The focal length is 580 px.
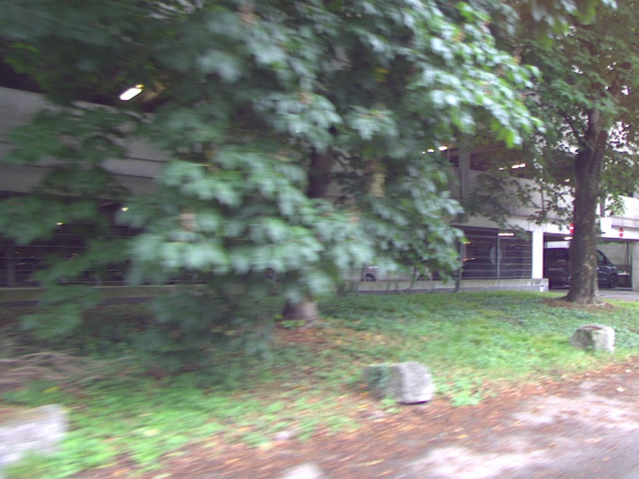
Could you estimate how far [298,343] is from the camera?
6987mm

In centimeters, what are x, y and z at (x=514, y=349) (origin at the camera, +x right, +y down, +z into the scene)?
(264, 143, 754)

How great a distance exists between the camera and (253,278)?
4.52 meters

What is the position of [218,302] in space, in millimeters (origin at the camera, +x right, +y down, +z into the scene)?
(-906, 548, 5324)

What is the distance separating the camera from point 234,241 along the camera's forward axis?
14.9 feet

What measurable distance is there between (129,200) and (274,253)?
1.50m

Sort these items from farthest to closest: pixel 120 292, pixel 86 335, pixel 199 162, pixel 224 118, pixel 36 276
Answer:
pixel 120 292, pixel 86 335, pixel 36 276, pixel 224 118, pixel 199 162

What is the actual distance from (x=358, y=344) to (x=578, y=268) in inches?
313

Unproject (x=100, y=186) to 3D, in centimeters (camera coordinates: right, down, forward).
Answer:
(-204, -47, 564)

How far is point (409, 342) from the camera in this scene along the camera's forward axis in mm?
7553

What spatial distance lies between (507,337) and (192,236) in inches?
208

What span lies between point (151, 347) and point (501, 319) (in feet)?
20.3

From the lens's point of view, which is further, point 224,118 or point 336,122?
point 224,118

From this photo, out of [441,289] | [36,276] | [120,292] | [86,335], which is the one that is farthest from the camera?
[441,289]

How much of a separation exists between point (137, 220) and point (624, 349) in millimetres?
6746

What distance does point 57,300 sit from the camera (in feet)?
18.9

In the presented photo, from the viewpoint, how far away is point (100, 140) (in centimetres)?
565

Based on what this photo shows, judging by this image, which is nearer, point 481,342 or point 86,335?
point 86,335

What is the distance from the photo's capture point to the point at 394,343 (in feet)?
24.3

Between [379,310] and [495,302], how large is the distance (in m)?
3.90

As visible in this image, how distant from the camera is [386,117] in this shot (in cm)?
467

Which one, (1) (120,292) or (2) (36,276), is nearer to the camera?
(2) (36,276)

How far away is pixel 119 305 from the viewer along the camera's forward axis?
1015 cm
